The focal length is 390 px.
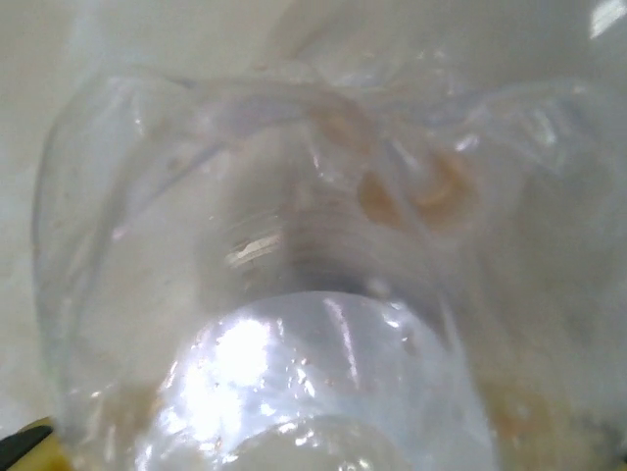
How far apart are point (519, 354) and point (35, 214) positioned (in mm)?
145

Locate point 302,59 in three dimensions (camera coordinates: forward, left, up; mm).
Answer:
(74, 2, 35)

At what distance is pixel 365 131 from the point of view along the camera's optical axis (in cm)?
7.6

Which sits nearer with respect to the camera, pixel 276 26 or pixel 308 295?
pixel 276 26

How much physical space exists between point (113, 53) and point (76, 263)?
7.2cm

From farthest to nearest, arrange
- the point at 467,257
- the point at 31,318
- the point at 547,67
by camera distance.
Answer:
the point at 31,318 > the point at 467,257 > the point at 547,67

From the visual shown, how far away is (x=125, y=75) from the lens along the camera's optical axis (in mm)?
89

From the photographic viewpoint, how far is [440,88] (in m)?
0.068

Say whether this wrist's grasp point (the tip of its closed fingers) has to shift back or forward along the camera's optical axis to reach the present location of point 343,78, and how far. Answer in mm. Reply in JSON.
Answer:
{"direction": "back", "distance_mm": 20}

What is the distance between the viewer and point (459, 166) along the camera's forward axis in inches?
2.96

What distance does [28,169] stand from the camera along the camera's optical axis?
11.5cm

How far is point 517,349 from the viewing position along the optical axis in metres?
0.087

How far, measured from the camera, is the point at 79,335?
14.6 cm

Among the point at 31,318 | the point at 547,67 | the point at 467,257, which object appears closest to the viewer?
the point at 547,67

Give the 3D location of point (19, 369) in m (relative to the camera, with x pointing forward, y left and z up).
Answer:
(0.178, 0.137, -0.060)

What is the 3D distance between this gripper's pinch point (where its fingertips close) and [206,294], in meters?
0.041

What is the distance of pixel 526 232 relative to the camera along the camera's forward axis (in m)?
0.078

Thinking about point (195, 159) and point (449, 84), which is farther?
point (195, 159)

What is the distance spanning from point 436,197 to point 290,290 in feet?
0.138

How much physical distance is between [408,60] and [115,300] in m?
0.116

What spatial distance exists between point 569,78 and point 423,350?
0.061 meters

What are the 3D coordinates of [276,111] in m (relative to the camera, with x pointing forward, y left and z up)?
(0.080, 0.008, 0.027)

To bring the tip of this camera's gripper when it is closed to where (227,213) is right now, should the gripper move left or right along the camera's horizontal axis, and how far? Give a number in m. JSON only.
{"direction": "left", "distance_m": 0.022}

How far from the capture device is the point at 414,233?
0.082 meters

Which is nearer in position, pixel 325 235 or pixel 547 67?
pixel 547 67

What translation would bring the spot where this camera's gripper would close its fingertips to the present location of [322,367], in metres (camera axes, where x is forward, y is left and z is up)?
(0.002, -0.002, 0.004)
